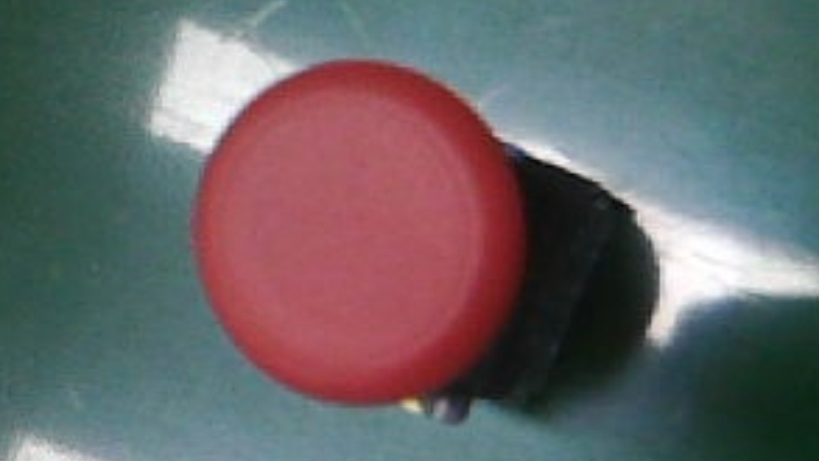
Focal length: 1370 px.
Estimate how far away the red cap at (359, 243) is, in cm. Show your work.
Physical size ~ 3.7 cm
Edges: (359, 62), (359, 403)
Size in pixels = 403 - 62 = 341 px
Depth = focal length * physical size / size in pixels = 1370 * 3.7 / 341 = 14.9 cm
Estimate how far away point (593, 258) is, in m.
0.207
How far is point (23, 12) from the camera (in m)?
0.234
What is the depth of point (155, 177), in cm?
23.2
